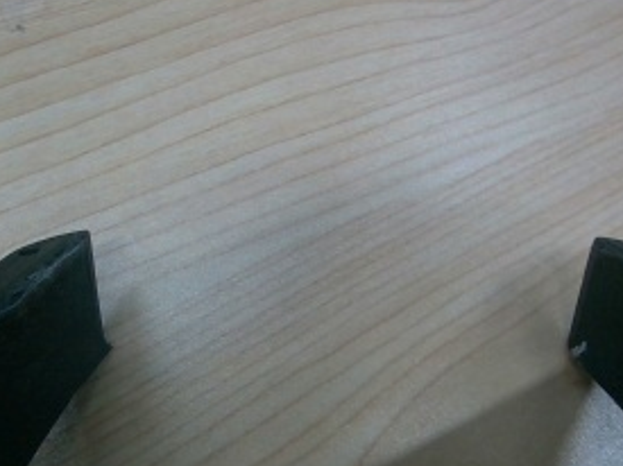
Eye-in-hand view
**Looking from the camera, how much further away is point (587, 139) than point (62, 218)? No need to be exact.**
0.02 meters

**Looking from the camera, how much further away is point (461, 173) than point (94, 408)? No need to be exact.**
0.03 meters

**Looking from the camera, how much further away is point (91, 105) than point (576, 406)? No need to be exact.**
0.02 meters

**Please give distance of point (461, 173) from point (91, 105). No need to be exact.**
0.11 meters

